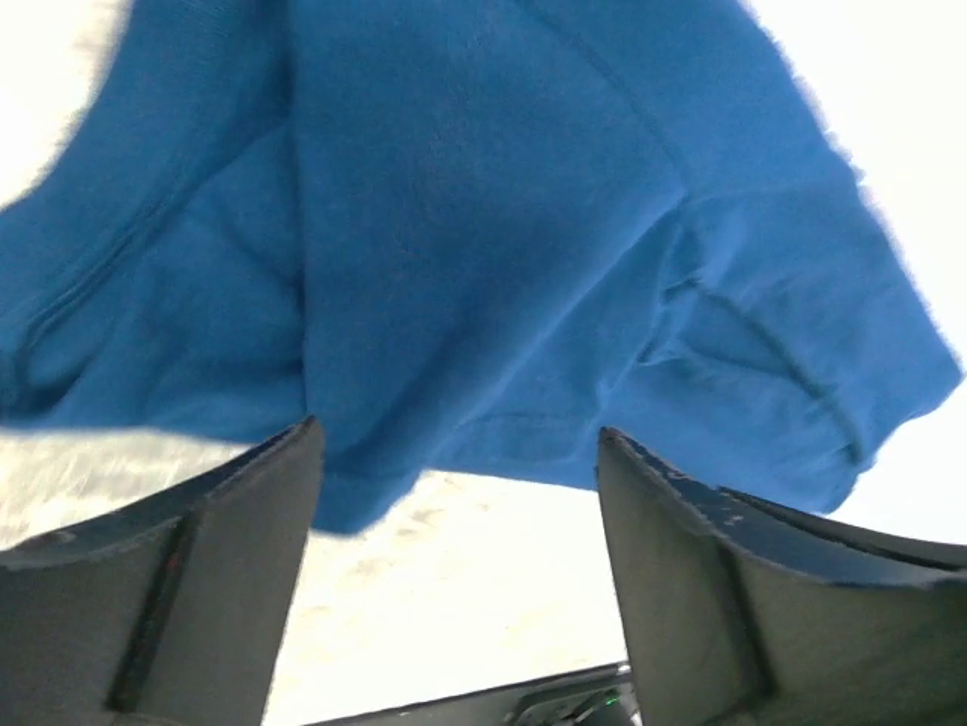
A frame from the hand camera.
The along-axis distance from the fingertips to the navy cloth seen at (475,233) works out to 93 mm.
